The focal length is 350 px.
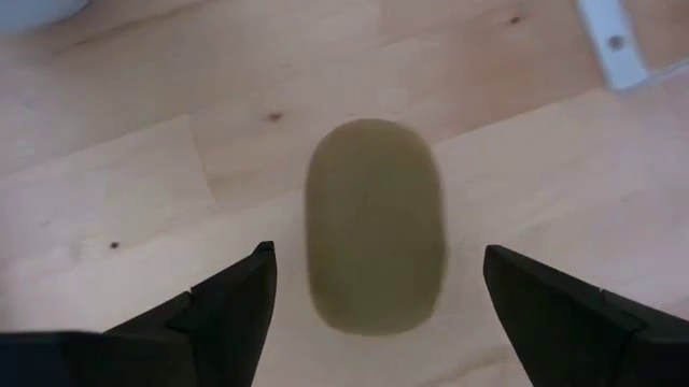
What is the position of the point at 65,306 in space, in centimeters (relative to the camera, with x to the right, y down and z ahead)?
(-11.7, 4.6, 14.3)

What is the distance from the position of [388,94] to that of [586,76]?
0.289 feet

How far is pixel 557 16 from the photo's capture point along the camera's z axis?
15.4 cm

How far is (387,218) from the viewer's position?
0.146m

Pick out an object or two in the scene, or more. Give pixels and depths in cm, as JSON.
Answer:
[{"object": "brown oval toy fruit", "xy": [374, 224], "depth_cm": 14.5}]

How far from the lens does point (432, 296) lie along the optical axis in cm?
14.5

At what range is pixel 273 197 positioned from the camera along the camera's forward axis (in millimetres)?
147

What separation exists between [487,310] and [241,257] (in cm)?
10.5

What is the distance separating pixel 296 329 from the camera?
0.144 meters

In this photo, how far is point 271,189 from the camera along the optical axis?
5.80 inches

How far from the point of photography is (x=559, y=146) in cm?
15.0

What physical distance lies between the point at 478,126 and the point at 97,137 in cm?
16.4

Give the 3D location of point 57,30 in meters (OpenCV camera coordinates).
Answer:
(-0.126, -0.073, 0.150)

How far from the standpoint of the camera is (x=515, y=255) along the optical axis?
97mm

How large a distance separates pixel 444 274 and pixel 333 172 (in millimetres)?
63
